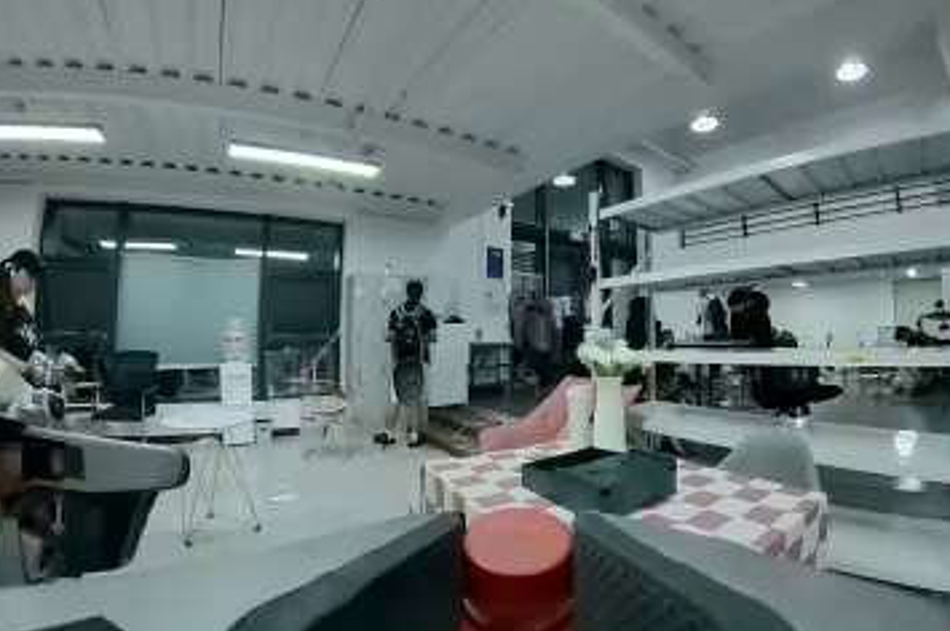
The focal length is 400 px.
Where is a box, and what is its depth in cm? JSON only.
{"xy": [582, 479], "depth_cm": 75.1}
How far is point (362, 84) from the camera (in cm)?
254.6
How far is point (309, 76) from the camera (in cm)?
237.1
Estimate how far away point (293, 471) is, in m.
3.079
